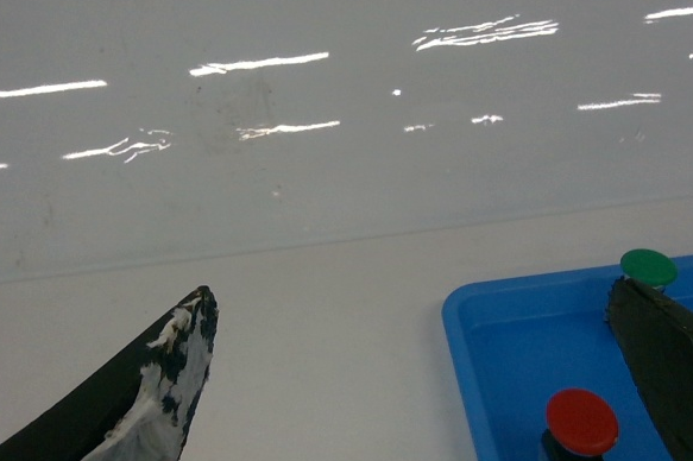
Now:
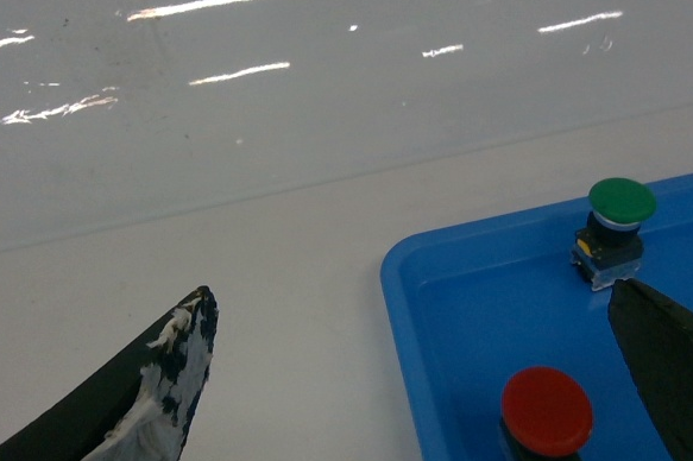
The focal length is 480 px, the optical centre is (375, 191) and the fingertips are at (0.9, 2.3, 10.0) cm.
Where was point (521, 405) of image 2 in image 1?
[561, 414]
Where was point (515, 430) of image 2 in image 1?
[555, 433]
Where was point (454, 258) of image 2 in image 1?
[505, 306]
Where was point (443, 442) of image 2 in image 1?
[496, 449]
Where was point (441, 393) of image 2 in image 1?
[493, 416]
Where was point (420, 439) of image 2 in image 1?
[476, 448]
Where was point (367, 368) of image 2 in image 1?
[428, 391]
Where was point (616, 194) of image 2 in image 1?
[643, 261]
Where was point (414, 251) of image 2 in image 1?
[470, 296]
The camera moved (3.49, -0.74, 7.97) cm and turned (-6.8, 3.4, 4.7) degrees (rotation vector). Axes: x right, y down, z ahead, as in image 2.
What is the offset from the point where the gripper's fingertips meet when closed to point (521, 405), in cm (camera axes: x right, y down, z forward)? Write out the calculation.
Same point in image 1: (561, 414)
Lens distortion: small
Without the rotation = (561, 414) rotated by (6.8, -3.4, -4.7) degrees = (536, 331)
Parallax in y = 331 - 405 = -74 px
Pixels from centre = 331 - 191 = 140 px
Depth = (focal length * move down - pixels from centre * move ahead) / parallax = (480 * (-0.74) - 140 * 7.97) / (-74) = (-355.2 - 1115.8) / (-74) = -1471 / (-74) = 19.9 cm
Right of the camera = (x - centre x) * depth / focal length = (521 - 375) * 19.9 / 480 = 6.1 cm
Down from the camera = (y - centre y) * depth / focal length = (405 - 191) * 19.9 / 480 = 8.9 cm
Offset = (right, down, depth) - fingertips = (6.1, 8.9, 19.9) - (0.9, 2.3, 10.0) = (5.2, 6.6, 9.9) cm
Is that point where the fingertips would close? no
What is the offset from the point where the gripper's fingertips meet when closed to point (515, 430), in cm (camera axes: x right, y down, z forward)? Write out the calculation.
Same point in image 1: (555, 433)
Lens distortion: small
Without the rotation = (555, 433) rotated by (6.8, -3.4, -4.7) degrees = (531, 348)
Parallax in y = 348 - 430 = -82 px
Pixels from centre = 348 - 191 = 157 px
Depth = (focal length * move down - pixels from centre * move ahead) / parallax = (480 * (-0.74) - 157 * 7.97) / (-82) = (-355.2 - 1251.29) / (-82) = -1606.49 / (-82) = 19.6 cm
Right of the camera = (x - centre x) * depth / focal length = (515 - 375) * 19.6 / 480 = 5.7 cm
Down from the camera = (y - centre y) * depth / focal length = (430 - 191) * 19.6 / 480 = 9.8 cm
Offset = (right, down, depth) - fingertips = (5.7, 9.8, 19.6) - (0.9, 2.3, 10.0) = (4.8, 7.5, 9.6) cm
Is that point where the fingertips would close? no
